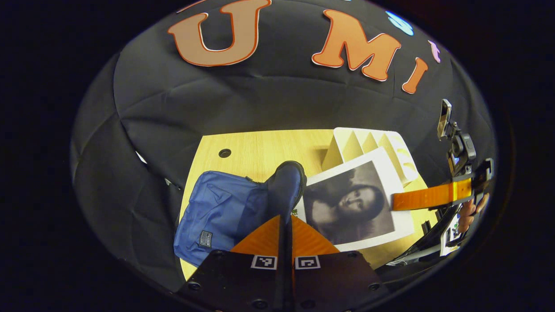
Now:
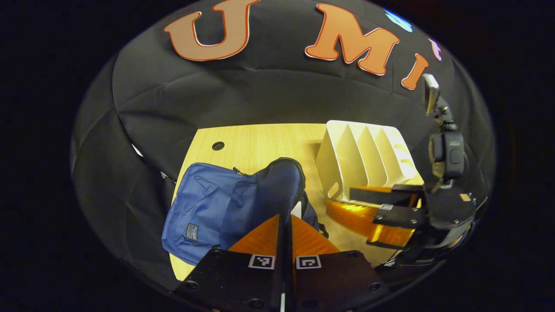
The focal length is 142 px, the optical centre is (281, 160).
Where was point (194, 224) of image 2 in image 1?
[208, 231]
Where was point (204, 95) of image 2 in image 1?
[211, 102]
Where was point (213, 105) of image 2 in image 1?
[219, 111]
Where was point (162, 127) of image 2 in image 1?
[167, 134]
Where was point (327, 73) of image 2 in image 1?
[332, 80]
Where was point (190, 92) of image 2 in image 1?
[196, 98]
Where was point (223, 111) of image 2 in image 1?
[230, 118]
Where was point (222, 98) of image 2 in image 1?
[228, 104]
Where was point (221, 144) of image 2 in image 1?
[227, 151]
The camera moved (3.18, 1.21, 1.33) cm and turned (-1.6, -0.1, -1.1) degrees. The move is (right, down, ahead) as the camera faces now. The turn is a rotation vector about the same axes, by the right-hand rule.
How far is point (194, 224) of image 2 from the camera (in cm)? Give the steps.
In image 1: (208, 231)
Lens distortion: too large to triangulate
Depth ≈ 28.2 cm
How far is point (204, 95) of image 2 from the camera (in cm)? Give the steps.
In image 1: (211, 102)
Lens distortion: too large to triangulate
Depth ≈ 45.5 cm
